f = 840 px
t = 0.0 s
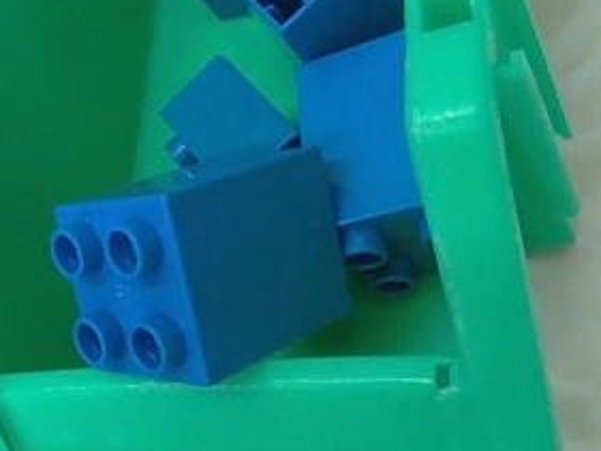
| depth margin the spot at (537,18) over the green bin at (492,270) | 8.4 cm. |
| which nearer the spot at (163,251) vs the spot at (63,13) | The spot at (163,251). |
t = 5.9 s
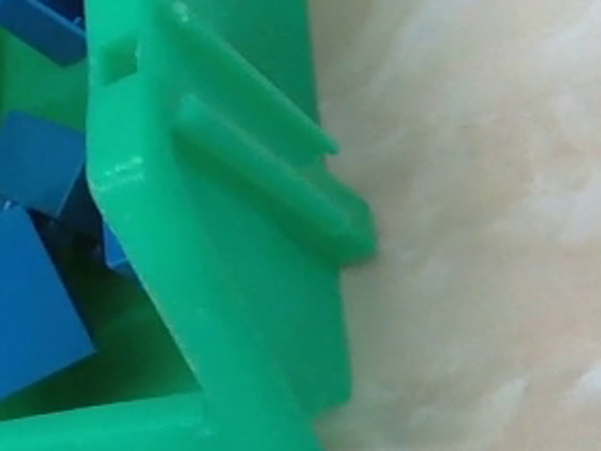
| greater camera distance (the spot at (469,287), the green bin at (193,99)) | The spot at (469,287). |
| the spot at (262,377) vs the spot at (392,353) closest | The spot at (262,377). |
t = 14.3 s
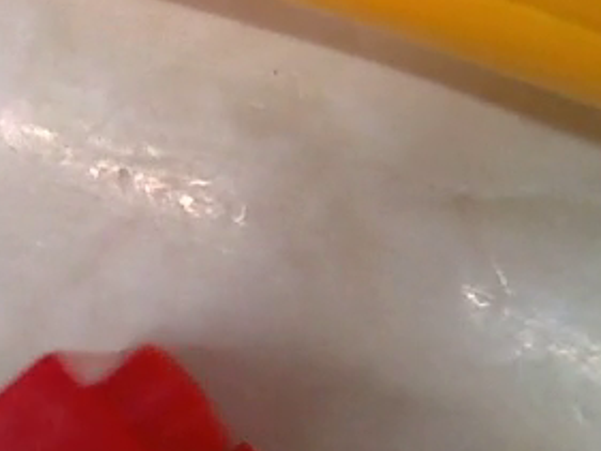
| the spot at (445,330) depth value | 11.0 cm. |
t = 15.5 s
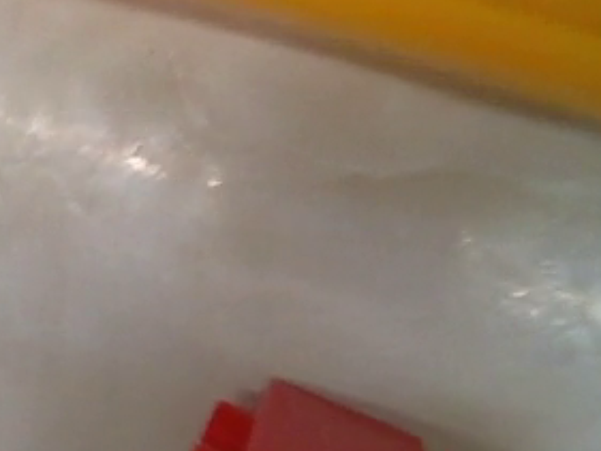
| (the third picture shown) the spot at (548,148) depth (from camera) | 10.9 cm. |
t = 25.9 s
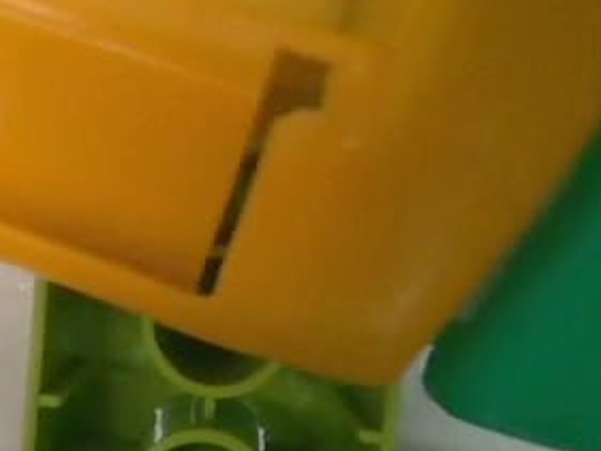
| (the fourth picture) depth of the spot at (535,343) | 9.9 cm. |
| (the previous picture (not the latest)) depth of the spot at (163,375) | 10.1 cm. |
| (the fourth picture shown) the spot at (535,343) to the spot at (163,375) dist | 4.3 cm. |
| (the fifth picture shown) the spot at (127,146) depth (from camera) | 5.2 cm. |
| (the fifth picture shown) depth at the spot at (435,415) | 9.4 cm. |
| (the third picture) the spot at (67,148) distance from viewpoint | 11.1 cm. |
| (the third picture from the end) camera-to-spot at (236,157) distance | 11.1 cm. |
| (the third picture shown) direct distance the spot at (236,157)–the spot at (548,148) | 3.8 cm. |
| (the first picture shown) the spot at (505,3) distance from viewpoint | 11.8 cm. |
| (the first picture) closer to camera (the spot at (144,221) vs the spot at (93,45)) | The spot at (144,221). |
